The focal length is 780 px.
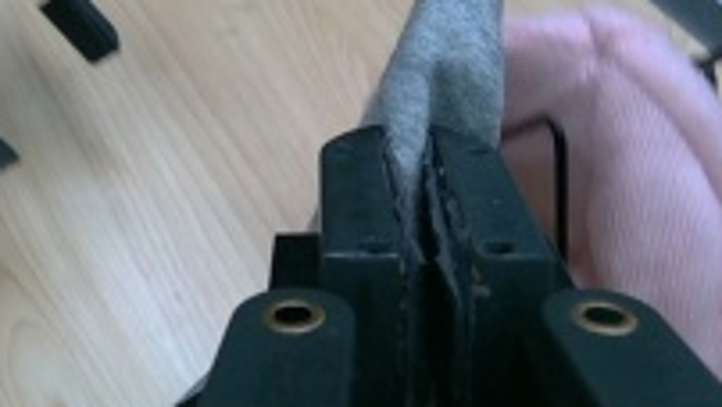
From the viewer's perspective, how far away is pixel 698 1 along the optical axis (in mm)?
1540

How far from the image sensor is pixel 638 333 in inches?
2.77

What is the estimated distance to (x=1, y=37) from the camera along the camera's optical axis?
17.45 inches

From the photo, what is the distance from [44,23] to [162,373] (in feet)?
0.791

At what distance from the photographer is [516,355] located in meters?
0.080

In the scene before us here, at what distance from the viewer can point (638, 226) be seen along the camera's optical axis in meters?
0.212

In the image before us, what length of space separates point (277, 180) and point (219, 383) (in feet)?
1.151

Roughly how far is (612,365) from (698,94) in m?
0.169

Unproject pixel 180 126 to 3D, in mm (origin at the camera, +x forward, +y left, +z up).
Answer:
(423, 99, 43)

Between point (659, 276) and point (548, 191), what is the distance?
3.7 centimetres

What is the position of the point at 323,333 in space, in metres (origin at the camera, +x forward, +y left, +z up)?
(0.070, 0.003, -0.011)

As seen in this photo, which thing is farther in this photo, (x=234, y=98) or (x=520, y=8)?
(x=520, y=8)

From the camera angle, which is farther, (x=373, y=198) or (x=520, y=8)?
(x=520, y=8)

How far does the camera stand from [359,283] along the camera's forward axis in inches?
3.14

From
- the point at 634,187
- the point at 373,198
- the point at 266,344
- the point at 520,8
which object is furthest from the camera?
the point at 520,8

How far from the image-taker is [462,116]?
121 mm

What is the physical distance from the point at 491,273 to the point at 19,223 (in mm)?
342

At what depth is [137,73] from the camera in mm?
443

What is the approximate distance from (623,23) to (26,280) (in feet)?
0.913

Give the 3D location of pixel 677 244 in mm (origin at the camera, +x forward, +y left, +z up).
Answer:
(212, -85, -11)

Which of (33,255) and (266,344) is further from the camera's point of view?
(33,255)

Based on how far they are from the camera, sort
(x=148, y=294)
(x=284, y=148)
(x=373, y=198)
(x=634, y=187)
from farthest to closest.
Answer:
(x=284, y=148), (x=148, y=294), (x=634, y=187), (x=373, y=198)

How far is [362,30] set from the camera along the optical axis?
497 mm
